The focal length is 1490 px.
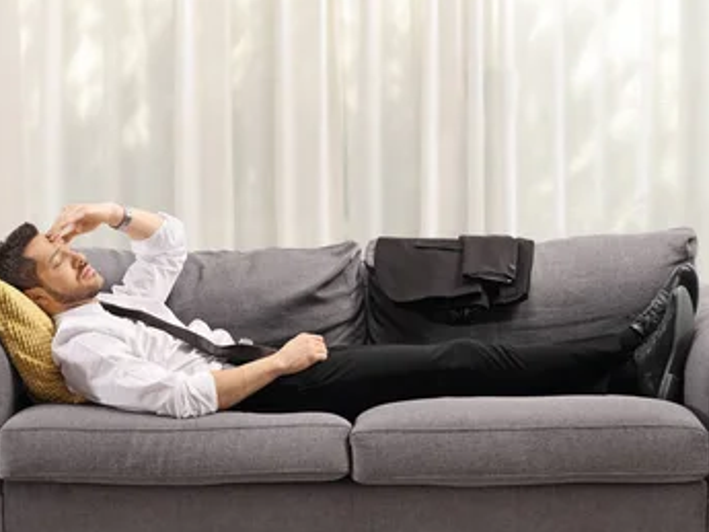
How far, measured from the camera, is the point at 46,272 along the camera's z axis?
4014mm

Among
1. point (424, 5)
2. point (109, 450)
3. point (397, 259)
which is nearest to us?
point (109, 450)

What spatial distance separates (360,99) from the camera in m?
5.58

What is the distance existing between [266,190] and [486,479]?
2209 millimetres

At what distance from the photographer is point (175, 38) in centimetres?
555

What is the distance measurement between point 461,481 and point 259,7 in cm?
252

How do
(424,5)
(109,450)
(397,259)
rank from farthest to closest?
(424,5)
(397,259)
(109,450)

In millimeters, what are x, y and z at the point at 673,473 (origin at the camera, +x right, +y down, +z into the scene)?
(776, 506, 3638)

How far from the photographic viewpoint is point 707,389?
3692mm

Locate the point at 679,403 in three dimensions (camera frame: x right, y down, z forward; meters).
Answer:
(0.85, 0.36, 3.89)

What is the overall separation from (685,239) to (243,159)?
191cm

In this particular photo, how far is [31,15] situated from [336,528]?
8.81 feet

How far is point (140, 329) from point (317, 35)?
6.08ft

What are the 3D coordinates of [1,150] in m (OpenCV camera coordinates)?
(-1.31, -0.43, 5.55)

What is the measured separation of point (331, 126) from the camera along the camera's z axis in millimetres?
5560

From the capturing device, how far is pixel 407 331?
4340 millimetres

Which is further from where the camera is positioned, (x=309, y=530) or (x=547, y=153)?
(x=547, y=153)

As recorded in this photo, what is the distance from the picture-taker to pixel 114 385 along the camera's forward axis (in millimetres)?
3801

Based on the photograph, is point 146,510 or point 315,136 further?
point 315,136

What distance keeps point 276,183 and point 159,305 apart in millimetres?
1393

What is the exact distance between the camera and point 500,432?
3679 millimetres

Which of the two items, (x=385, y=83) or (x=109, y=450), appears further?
(x=385, y=83)

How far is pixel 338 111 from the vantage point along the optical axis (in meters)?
5.59
